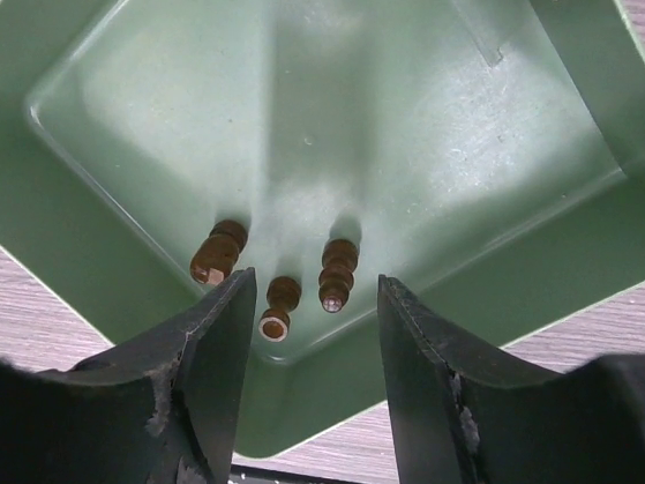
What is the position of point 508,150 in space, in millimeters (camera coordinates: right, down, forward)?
(76, -38, 184)

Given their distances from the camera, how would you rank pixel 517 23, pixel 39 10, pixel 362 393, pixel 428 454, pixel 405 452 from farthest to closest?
pixel 362 393 > pixel 517 23 > pixel 39 10 > pixel 405 452 > pixel 428 454

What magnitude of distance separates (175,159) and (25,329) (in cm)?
14.7

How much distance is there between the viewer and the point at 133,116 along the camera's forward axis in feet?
0.63

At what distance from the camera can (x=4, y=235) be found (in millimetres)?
159

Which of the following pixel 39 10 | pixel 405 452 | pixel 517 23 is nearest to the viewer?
pixel 405 452

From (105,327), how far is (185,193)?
67 millimetres

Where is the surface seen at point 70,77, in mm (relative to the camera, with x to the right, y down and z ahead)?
(-106, -69, 186)

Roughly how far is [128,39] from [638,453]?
0.20 meters

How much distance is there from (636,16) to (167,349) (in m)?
0.19

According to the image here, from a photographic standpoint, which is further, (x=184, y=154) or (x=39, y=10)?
(x=184, y=154)

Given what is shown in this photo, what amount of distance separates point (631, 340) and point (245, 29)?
0.23 meters

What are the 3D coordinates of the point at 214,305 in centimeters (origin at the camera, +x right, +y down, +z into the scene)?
(-2.7, 1.5, 11.1)

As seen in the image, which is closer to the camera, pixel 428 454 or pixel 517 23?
pixel 428 454

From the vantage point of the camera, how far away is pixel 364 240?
0.683ft

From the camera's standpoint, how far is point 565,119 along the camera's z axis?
0.18 meters

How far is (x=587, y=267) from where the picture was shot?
15.9 cm

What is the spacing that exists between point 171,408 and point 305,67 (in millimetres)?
143

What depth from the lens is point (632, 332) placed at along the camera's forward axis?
0.717 feet

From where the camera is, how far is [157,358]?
7.8cm

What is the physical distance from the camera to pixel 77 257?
0.18 meters

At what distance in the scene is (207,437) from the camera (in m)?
0.09

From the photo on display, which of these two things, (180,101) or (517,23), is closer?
(517,23)
